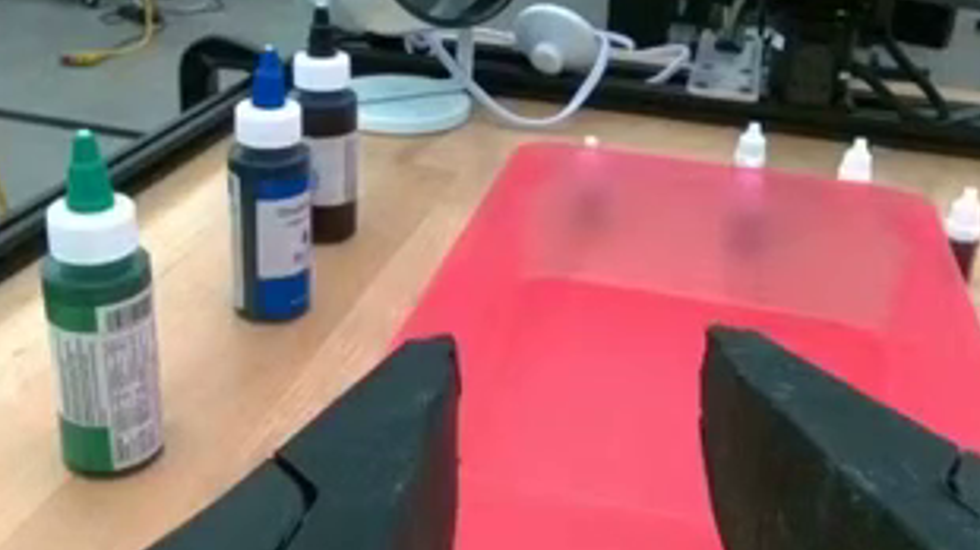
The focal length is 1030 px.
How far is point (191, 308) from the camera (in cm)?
45.6
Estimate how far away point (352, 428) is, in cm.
8.0
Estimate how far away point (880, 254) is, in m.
0.436
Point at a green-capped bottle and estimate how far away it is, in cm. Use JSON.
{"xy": [99, 263], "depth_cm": 31.9}
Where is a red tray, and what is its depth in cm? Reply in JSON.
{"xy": [627, 248], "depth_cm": 47.2}
